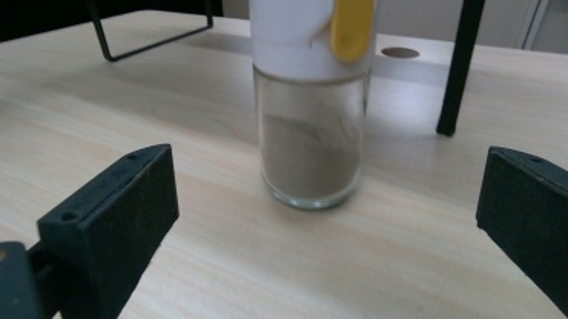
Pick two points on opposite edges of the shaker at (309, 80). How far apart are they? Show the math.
Physical size ≈ 6.2 cm
Endpoints: (254, 80), (369, 80)
Apparent size = 369 − 254 = 115 px
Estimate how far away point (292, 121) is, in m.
0.180
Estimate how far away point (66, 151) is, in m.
0.265
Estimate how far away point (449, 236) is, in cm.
18.9
